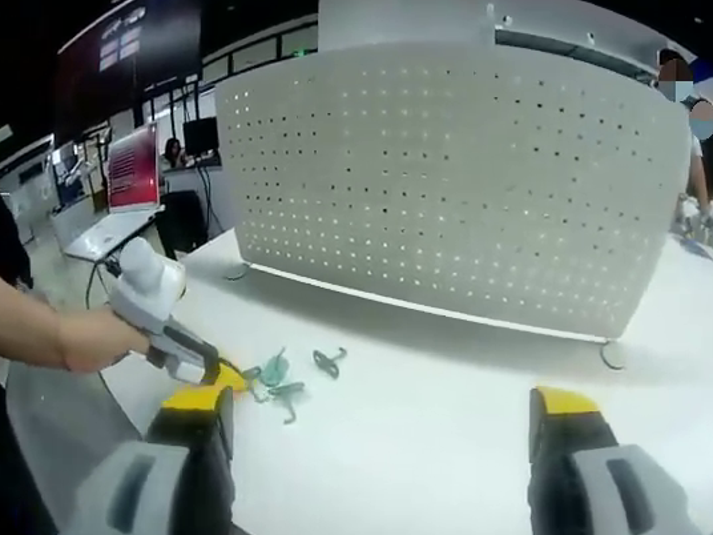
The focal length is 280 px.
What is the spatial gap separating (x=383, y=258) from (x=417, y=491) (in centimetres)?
30.6

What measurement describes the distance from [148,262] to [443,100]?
342 mm

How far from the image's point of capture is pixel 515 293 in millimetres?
339

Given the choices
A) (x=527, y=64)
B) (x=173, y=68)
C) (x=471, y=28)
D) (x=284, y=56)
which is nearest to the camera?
(x=527, y=64)

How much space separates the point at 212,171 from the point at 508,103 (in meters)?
2.514

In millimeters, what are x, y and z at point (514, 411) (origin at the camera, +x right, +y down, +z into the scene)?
(175, 167, 252)

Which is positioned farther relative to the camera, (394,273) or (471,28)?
(471,28)

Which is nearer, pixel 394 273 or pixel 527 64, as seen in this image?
pixel 527 64

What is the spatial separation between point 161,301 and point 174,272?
0.031 metres

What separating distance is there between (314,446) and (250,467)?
0.073m

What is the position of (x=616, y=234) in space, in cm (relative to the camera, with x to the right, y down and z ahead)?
(31.9, -3.8, 23.4)

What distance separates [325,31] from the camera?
83.48 inches

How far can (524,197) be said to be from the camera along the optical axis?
10.87 inches

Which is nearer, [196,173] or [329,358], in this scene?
[329,358]

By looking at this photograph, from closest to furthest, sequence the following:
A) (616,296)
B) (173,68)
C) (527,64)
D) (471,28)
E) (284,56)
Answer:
(527,64) < (616,296) < (173,68) < (471,28) < (284,56)

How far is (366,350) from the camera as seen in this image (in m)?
0.361

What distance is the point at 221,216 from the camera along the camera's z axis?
2.357 meters

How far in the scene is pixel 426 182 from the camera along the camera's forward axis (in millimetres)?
323

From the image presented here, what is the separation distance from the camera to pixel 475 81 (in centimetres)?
23.5

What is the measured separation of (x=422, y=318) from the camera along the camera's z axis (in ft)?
1.333

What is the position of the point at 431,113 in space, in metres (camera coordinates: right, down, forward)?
(0.083, -0.174, 0.277)

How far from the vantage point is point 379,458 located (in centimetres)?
23.0

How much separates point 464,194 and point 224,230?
252.0 cm
